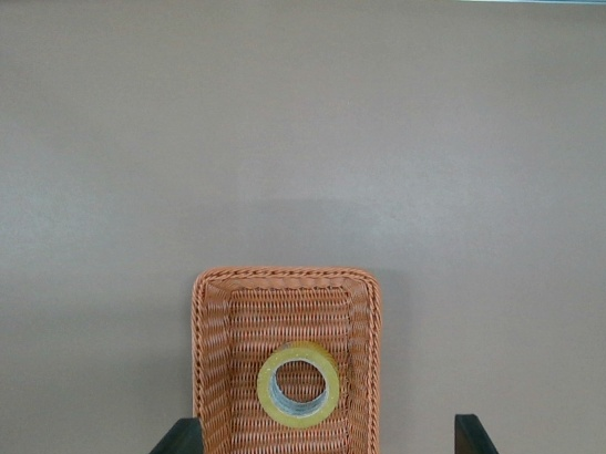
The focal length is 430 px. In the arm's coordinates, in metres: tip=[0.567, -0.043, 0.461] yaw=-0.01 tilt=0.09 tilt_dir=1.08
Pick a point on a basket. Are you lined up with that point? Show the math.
Basket: at (371, 365)
Where the gripper would land: (334, 298)
Error right in the image ≈ 0.048 m
Error up in the image ≈ -0.086 m
Image right, in the arm's axes = (cos(yaw), sin(yaw)) = (cos(-0.01), sin(-0.01)) = (1.000, -0.010)
Image up, in the arm's axes = (-sin(yaw), cos(yaw)) = (0.010, 1.000)
Move = error right × image right + error up × image up = 0.048 × (1.000, -0.010) + (-0.086) × (0.010, 1.000) = (0.047, -0.086) m
New position = tip + move = (0.567, -0.043) + (0.047, -0.086) = (0.614, -0.129) m
Length of the move = √(0.047² + (-0.086)²) = 0.098 m
Lined up (within 0.02 m)? 0.098 ≥ 0.02, so no
